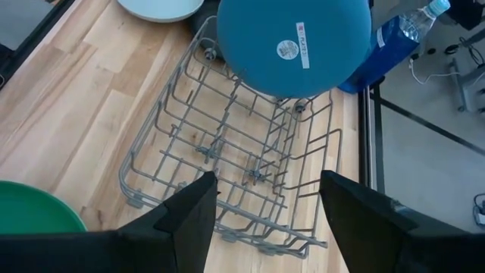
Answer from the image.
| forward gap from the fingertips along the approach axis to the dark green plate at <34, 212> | 16 cm |
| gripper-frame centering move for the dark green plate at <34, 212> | 28 cm left, 15 cm down |
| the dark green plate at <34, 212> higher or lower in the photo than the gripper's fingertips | lower |
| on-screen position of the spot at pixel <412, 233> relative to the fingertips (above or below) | below |
